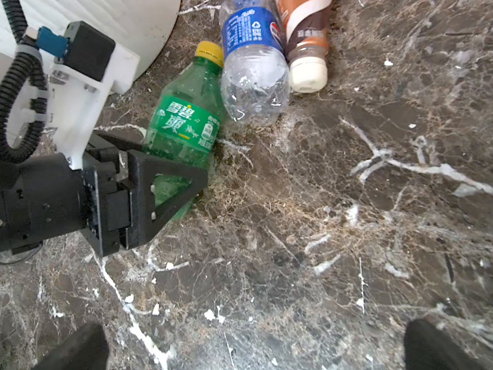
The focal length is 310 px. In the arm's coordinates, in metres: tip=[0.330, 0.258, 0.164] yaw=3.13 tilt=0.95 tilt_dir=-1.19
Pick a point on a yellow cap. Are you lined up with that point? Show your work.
Yellow cap: at (207, 49)
Going straight down, the gripper lands at: (354, 313)
Gap right in the picture: about -0.097 m
Gap up in the picture: about 0.214 m
Picture right, in the arm's axes = (cos(yaw), sin(yaw)) = (cos(3.13), sin(3.13)) = (-1.000, 0.012)
Picture up, in the arm's axes = (-sin(yaw), cos(yaw)) = (-0.012, -1.000)
Move = gap right * picture right + gap up * picture up = -0.097 * (-1.000, 0.012) + 0.214 * (-0.012, -1.000) = (0.094, -0.215) m
Target = tip + move = (0.330, 0.258) + (0.094, -0.215) = (0.424, 0.043) m
Length of the move = sqrt(0.094^2 + (-0.215)^2) = 0.235 m
Lined up (within 0.02 m)? 0.235 >= 0.02, so no
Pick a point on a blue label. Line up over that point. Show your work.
Blue label: at (251, 26)
Going straight down, the gripper lands at: (354, 313)
Gap right in the picture: about -0.047 m
Gap up in the picture: about 0.212 m
Picture right, in the arm's axes = (cos(yaw), sin(yaw)) = (cos(3.13), sin(3.13)) = (-1.000, 0.012)
Picture up, in the arm's axes = (-sin(yaw), cos(yaw)) = (-0.012, -1.000)
Move = gap right * picture right + gap up * picture up = -0.047 * (-1.000, 0.012) + 0.212 * (-0.012, -1.000) = (0.044, -0.213) m
Target = tip + move = (0.330, 0.258) + (0.044, -0.213) = (0.374, 0.045) m
Length of the move = sqrt(0.044^2 + (-0.213)^2) = 0.217 m
Lined up already (within 0.02 m)? 0.217 >= 0.02, so no
